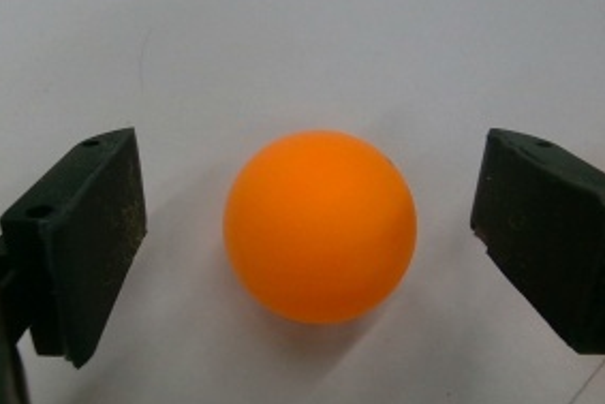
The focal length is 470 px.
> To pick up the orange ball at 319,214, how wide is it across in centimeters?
3.7 cm
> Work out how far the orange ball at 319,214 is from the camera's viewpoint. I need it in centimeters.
8.3 cm
